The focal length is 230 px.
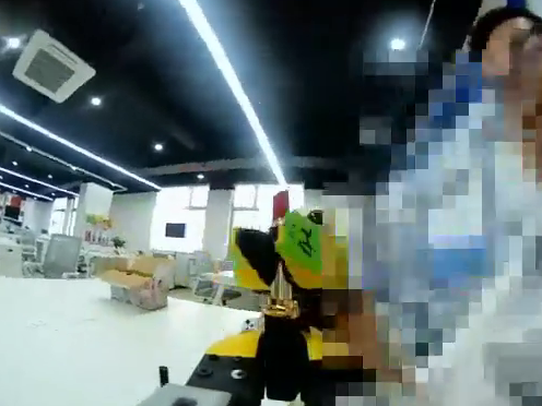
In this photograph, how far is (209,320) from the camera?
27.76 inches

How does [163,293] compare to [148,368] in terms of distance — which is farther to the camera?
[163,293]

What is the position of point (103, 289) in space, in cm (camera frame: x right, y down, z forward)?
(-80.9, 39.0, 82.7)

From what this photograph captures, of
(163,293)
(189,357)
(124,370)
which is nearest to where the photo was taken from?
(124,370)

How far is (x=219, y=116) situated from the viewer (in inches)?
125.01

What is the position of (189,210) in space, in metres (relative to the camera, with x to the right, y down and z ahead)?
(-2.005, 0.153, 5.439)

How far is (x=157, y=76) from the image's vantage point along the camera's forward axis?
2.18 meters

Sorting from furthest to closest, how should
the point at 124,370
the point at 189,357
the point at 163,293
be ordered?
the point at 163,293
the point at 189,357
the point at 124,370

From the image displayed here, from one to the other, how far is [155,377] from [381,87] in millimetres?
3126

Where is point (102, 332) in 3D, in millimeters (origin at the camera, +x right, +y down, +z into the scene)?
(-437, 313, 397)

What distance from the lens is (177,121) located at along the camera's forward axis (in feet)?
10.47

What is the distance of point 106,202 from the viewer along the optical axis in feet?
13.73

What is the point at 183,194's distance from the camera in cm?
561.9

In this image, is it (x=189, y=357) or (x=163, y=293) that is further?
(x=163, y=293)

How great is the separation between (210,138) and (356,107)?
2.39m

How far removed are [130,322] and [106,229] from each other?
4527mm

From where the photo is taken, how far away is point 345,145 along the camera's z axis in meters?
3.87

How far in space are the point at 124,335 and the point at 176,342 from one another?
0.14 meters

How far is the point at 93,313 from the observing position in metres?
0.50

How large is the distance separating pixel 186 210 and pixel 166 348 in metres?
5.36

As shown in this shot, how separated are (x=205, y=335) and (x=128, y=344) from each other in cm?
22.9

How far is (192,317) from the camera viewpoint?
0.72 m
